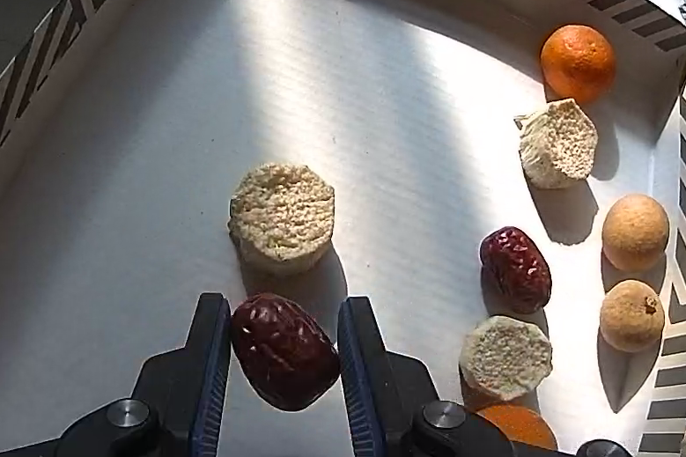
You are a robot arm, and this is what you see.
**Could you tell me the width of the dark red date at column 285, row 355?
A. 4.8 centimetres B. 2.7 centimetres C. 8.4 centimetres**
B. 2.7 centimetres

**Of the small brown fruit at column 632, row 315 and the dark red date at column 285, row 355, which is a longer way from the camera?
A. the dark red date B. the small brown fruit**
B. the small brown fruit

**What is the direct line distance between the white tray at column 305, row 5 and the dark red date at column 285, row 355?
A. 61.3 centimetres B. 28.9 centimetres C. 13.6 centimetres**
C. 13.6 centimetres

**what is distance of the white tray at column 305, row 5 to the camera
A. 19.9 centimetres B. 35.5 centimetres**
A. 19.9 centimetres

